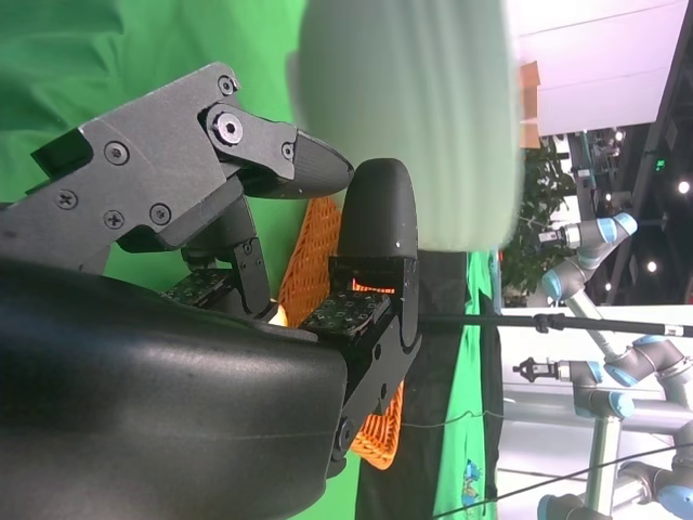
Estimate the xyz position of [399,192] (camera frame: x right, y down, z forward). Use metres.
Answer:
(0.017, -0.024, 0.154)

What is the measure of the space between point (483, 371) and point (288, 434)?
114.8cm

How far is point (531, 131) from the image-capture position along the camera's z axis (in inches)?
91.06

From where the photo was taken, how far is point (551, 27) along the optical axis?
6.533 feet

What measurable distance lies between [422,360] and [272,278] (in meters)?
0.617

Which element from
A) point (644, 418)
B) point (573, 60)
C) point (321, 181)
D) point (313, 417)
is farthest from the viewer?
point (573, 60)

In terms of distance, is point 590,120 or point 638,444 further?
point 590,120

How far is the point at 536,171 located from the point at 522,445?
117.72 inches

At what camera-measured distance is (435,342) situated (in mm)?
930

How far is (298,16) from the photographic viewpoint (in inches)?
18.32

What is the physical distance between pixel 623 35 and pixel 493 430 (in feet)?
6.419

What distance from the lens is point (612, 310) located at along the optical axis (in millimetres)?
1754

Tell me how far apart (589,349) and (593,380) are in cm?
23.1

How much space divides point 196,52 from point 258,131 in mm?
246

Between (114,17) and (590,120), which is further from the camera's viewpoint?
(590,120)

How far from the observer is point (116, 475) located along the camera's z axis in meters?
0.063

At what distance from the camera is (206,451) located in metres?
0.073

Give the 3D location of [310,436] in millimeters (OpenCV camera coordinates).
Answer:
(-9, 39, 92)

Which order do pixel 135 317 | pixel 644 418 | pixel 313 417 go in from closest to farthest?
pixel 135 317, pixel 313 417, pixel 644 418

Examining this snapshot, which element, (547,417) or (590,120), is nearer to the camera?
(547,417)

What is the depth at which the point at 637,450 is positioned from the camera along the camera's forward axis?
1.418m

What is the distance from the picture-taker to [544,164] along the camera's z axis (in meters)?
3.979

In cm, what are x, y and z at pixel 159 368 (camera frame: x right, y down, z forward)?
(-3.1, 1.8, 6.7)
